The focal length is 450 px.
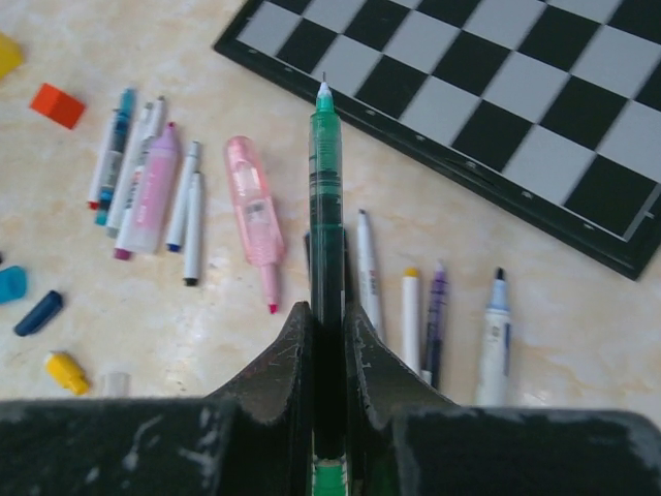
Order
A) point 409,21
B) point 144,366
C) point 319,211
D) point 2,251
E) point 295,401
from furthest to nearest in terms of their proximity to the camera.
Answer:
point 2,251 > point 144,366 > point 409,21 > point 319,211 > point 295,401

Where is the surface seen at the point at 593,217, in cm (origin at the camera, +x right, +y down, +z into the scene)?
(13.9, -1.6, 23.1)

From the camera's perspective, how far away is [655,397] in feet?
0.72

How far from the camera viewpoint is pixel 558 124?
0.810ft

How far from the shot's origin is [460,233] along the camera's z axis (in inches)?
10.63

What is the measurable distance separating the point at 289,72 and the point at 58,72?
0.798ft

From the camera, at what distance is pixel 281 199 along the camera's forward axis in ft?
1.02

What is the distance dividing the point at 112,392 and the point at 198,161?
6.91 inches

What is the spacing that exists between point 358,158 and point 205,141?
0.405 feet

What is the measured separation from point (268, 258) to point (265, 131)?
10.0cm

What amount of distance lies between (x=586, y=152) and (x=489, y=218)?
6.3 centimetres

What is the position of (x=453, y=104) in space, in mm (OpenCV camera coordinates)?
(75, -87, 268)

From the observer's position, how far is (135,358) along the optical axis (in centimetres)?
31.7

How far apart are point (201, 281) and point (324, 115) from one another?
0.22 m

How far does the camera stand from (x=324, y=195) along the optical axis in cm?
12.5

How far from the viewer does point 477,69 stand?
0.27m

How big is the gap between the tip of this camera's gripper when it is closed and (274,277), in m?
0.15

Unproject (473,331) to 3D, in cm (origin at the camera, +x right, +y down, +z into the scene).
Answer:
(8.3, 4.8, 25.5)

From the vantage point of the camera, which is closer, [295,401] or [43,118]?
[295,401]

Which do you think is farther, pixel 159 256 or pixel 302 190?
pixel 159 256

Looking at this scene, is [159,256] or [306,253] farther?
[159,256]

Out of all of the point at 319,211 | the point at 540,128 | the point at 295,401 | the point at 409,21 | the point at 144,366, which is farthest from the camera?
the point at 144,366

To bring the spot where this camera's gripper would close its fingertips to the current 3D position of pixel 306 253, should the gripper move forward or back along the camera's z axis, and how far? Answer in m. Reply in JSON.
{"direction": "forward", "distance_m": 0.143}

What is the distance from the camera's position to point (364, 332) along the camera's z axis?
113mm

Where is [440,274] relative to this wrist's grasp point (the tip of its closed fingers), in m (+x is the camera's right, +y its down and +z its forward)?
(0.064, -0.006, 0.114)

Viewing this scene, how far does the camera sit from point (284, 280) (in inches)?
11.66

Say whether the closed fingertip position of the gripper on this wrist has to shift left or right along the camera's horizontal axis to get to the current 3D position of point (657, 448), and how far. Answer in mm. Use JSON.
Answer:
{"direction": "right", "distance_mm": 23}
